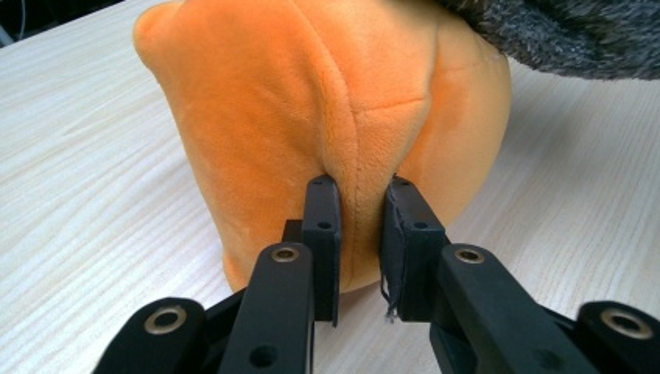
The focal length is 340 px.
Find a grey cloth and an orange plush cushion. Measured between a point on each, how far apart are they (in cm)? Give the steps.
Grey cloth: at (590, 39), depth ≈ 12.1 cm
Orange plush cushion: at (351, 89), depth ≈ 10.2 cm
Difference in the image plane ≈ 9.1 cm
Depth difference = 12.1 - 10.2 = 1.9 cm
Distance = sqrt(difference in the image plane^2 + depth difference^2) = sqrt(9.1^2 + 1.9^2) = 9.3 cm
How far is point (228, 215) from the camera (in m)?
0.110
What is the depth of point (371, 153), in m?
0.090
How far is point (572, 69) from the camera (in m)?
0.126
